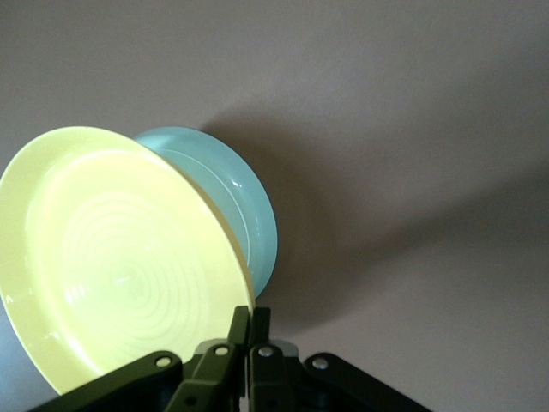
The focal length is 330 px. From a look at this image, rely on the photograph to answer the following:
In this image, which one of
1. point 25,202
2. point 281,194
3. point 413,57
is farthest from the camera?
point 281,194

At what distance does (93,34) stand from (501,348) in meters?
0.415

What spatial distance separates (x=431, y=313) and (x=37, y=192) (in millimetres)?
282

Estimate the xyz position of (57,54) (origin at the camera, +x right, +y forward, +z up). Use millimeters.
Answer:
(-198, 298, 139)

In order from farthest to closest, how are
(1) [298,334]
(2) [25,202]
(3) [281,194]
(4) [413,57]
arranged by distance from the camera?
(1) [298,334], (3) [281,194], (4) [413,57], (2) [25,202]

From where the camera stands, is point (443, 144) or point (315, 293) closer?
point (443, 144)

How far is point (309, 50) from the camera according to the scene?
0.233m

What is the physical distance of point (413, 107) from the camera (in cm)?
22.3

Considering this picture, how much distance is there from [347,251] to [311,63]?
0.472 feet

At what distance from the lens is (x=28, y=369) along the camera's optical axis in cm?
43.8

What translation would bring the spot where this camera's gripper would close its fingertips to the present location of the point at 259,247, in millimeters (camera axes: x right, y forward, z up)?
(-3, 94, 29)

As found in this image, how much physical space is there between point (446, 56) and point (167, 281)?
218mm

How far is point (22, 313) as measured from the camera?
0.210 m

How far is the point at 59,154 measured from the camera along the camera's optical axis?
176 millimetres

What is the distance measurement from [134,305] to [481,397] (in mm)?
273

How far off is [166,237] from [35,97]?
0.259 m

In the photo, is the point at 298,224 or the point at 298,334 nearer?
the point at 298,224

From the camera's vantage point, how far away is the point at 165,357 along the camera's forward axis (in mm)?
112

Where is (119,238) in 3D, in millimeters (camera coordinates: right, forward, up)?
(-88, 184, -17)

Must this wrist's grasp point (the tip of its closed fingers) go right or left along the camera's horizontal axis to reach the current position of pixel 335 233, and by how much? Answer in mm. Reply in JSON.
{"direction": "right", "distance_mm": 57}

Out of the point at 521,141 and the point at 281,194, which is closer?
the point at 521,141

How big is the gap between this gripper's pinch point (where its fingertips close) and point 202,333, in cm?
3.6

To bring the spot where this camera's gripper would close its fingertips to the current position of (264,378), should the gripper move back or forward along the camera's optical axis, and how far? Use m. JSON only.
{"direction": "back", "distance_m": 0.063}

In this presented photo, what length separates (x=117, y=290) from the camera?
19.5 cm

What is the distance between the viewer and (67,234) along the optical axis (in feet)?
0.643

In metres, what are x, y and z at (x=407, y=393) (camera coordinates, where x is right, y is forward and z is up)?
(0.111, 0.280, -0.158)

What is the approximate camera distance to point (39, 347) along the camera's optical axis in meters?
0.212
